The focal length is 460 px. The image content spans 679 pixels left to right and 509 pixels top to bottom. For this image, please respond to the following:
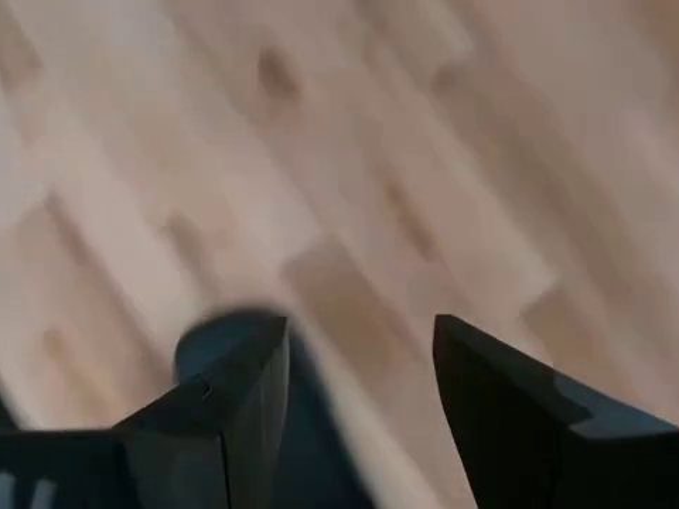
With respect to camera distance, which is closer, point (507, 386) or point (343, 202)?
point (507, 386)

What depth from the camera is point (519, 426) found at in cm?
7.0

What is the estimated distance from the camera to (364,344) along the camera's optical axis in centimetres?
27.1

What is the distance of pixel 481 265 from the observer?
0.894 ft

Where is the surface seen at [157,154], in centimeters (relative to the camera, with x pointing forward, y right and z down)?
(27.9, -11.2, -6.1)

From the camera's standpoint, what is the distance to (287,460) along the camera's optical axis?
260 mm

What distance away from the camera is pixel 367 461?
0.27 metres

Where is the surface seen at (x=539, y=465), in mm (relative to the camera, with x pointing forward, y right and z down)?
(65, 28, 30)

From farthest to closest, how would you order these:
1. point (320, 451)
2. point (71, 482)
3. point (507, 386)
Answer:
point (320, 451) → point (507, 386) → point (71, 482)

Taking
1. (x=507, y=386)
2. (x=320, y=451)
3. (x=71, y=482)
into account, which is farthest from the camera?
(x=320, y=451)

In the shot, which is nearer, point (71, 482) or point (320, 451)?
point (71, 482)

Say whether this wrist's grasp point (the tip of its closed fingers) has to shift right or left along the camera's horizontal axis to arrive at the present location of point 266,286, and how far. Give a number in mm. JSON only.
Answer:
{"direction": "left", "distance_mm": 50}

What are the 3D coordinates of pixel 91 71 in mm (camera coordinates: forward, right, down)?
(282, -156, -115)

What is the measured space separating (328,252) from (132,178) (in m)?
0.13

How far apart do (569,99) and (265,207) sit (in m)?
0.19

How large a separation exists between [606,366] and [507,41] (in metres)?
0.20

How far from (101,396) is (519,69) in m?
0.32

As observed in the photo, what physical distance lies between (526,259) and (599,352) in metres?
0.07

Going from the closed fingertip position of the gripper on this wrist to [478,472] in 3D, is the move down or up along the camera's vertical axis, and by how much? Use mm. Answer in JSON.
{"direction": "down", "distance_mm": 21}

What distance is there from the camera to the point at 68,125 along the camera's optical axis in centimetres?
28.1

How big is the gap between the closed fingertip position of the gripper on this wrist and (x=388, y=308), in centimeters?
16.4

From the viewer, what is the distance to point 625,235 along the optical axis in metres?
0.27

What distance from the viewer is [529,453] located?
0.07 m

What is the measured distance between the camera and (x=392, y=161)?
27.6 cm

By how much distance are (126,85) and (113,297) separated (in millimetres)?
132

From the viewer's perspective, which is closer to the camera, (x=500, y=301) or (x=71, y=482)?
(x=71, y=482)

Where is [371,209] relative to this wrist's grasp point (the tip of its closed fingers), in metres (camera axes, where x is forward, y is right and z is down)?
(0.166, 0.012, -0.045)
